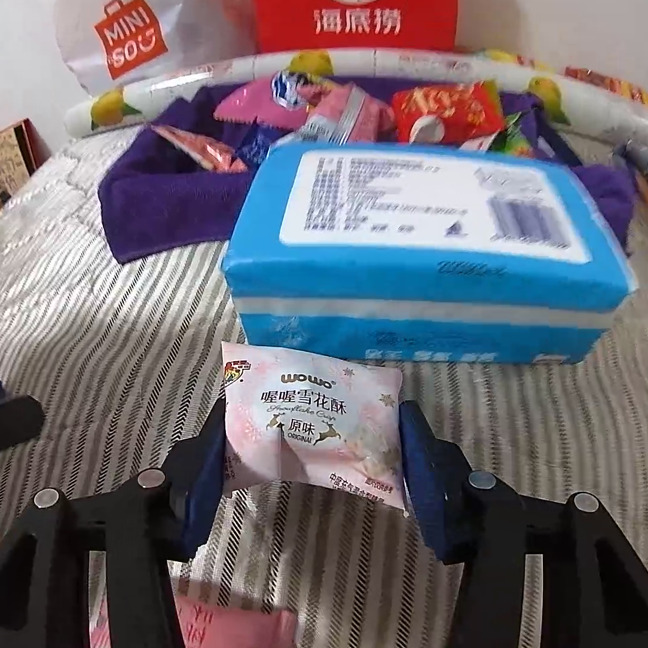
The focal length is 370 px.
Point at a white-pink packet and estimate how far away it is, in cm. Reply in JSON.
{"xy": [308, 418], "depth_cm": 9.6}
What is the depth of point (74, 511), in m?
0.063
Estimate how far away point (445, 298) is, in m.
0.120
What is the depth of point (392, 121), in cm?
21.0
